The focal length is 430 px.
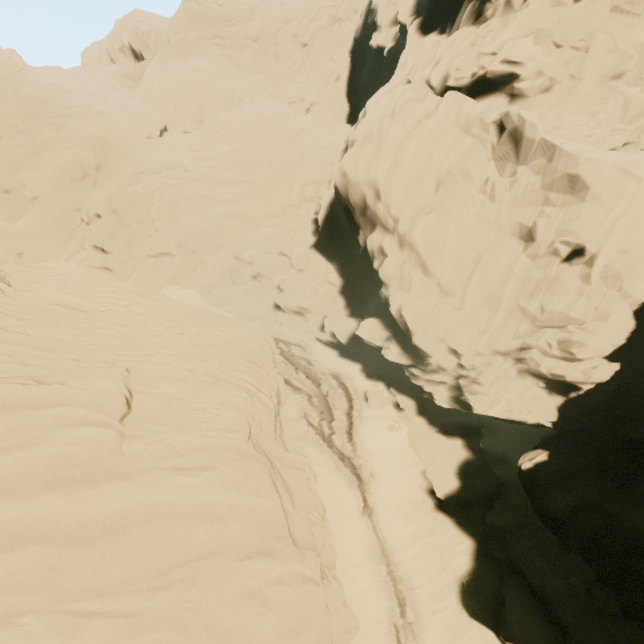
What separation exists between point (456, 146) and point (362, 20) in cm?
3274

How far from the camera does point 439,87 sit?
23.0 metres

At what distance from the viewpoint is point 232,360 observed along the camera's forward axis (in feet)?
57.1

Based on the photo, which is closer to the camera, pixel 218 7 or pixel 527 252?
pixel 527 252

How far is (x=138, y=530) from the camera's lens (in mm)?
10824

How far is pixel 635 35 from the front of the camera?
21695 millimetres

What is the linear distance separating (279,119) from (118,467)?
36793mm

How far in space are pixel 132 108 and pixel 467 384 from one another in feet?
125

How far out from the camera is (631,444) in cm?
1548

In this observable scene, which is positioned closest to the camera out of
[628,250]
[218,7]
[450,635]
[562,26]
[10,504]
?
[10,504]

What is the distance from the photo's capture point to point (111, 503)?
10.9 m

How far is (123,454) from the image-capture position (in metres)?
12.0

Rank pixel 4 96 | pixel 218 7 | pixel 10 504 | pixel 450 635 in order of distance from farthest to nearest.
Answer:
pixel 218 7
pixel 4 96
pixel 450 635
pixel 10 504

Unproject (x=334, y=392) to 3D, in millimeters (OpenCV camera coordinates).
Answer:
(910, 4913, 28875)

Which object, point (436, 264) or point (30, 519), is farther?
point (436, 264)

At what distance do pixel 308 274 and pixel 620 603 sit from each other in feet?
87.2

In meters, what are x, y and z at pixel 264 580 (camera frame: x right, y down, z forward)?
(-1.52, 7.00, 11.21)

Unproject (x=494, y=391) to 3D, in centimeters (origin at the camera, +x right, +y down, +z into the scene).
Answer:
(882, 358, 2092)

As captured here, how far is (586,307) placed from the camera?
701 inches

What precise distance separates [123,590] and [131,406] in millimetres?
5073

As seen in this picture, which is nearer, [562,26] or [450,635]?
[450,635]

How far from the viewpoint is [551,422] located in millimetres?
19492

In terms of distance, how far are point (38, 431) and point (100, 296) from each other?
11.4 meters
